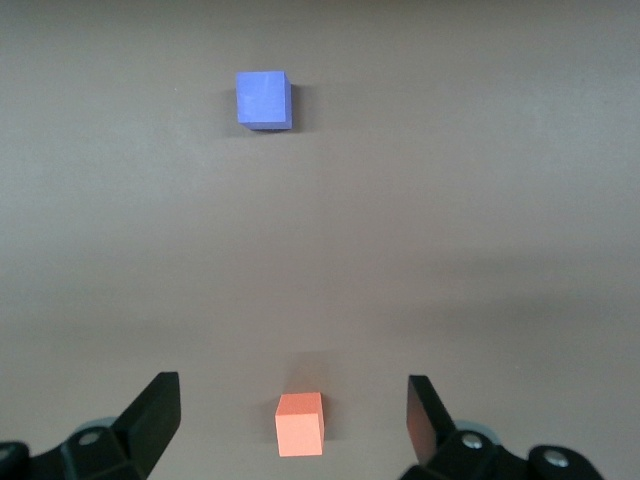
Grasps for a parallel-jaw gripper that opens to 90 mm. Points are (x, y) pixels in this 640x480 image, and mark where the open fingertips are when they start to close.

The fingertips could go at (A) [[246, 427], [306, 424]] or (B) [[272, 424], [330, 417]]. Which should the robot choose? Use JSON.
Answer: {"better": "B", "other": "finger_hits_object"}

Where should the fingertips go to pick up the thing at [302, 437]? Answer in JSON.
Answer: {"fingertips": [[273, 423], [329, 421]]}

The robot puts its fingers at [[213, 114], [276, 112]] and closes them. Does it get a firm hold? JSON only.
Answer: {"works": false, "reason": "finger_hits_object"}

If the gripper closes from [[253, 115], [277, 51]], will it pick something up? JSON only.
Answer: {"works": false, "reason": "finger_hits_object"}

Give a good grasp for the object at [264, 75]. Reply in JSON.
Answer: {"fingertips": [[235, 104], [296, 102]]}

